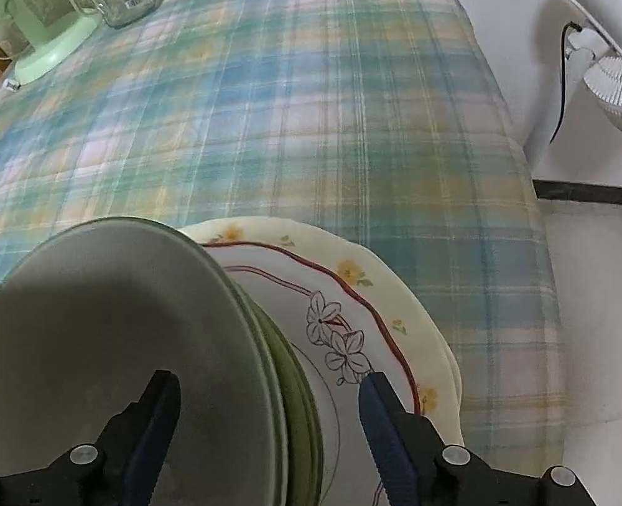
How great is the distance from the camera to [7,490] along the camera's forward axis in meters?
0.051

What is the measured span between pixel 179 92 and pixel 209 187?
123 millimetres

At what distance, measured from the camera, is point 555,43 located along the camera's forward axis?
1.674ft

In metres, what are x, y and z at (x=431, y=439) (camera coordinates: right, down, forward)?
(0.030, 0.043, 0.080)

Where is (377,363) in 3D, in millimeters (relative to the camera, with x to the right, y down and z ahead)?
(26, 42, 141)

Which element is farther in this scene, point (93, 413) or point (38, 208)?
point (38, 208)

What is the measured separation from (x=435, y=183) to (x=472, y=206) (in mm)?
27

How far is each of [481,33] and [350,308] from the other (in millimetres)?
625

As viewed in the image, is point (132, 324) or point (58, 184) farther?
point (58, 184)

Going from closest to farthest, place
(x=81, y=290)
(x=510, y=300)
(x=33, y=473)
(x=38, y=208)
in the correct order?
1. (x=33, y=473)
2. (x=81, y=290)
3. (x=510, y=300)
4. (x=38, y=208)

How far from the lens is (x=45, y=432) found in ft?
0.338

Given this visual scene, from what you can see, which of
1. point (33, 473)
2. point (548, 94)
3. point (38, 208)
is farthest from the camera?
point (548, 94)

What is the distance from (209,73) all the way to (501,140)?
0.249m

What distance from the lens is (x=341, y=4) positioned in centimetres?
33.3

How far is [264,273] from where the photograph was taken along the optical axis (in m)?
0.168

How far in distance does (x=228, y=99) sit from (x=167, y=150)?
0.065 metres

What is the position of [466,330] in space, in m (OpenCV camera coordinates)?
(0.083, 0.039, 0.188)

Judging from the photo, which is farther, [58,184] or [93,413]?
[58,184]

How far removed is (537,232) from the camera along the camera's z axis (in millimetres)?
204

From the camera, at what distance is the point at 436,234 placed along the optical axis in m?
0.213

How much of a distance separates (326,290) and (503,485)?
0.105 m

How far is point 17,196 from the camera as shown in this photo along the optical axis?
0.298 m

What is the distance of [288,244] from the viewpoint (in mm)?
172
